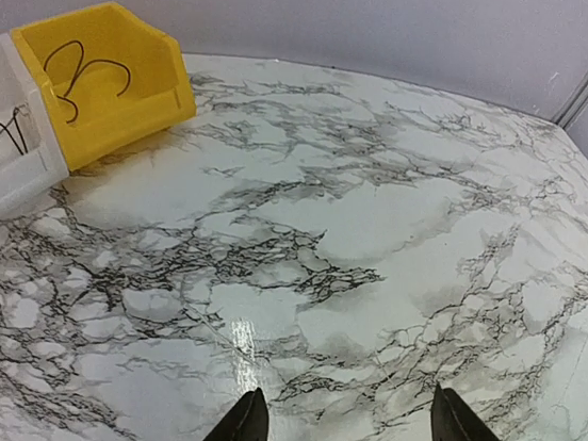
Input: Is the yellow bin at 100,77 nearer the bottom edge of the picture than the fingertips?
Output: no
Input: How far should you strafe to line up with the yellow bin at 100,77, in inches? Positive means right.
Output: -10.5
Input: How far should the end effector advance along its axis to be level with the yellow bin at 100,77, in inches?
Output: 10.9
